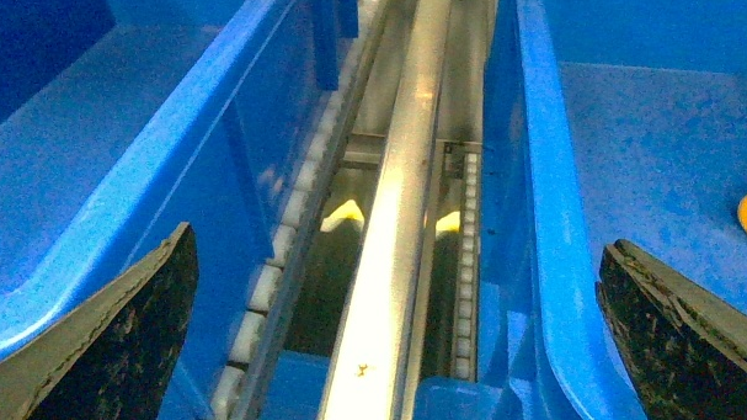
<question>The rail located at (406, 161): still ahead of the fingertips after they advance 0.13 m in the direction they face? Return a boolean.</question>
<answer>True</answer>
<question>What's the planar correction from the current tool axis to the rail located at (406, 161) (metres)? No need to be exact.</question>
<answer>Right: 0.03 m and down: 0.13 m.</answer>
